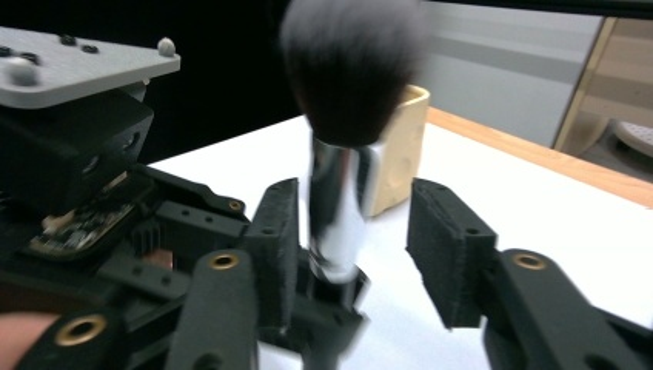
In camera coordinates, the silver ferrule seen at (334,208) has a depth of 104 mm.
In camera coordinates, the surface at (313,324) has a depth of 113 mm.
In camera coordinates, the surface at (424,162) has a depth of 399 mm.
In camera coordinates, the surface at (79,205) has a depth of 114 mm.
In camera coordinates, the surface at (485,238) has a depth of 70 mm.
